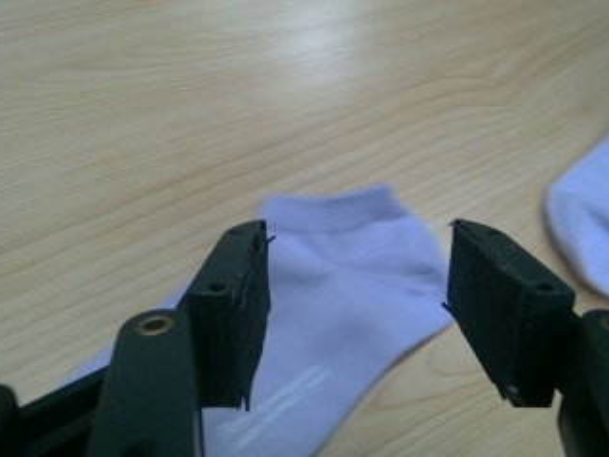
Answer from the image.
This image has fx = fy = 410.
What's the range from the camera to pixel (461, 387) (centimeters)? 16.1 centimeters
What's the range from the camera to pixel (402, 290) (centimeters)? 17.7 centimeters
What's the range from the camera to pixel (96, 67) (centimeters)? 23.9 centimeters
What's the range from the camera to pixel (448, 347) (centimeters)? 16.8 centimeters
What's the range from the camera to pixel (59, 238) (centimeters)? 18.3 centimeters
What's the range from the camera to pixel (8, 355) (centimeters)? 15.7 centimeters
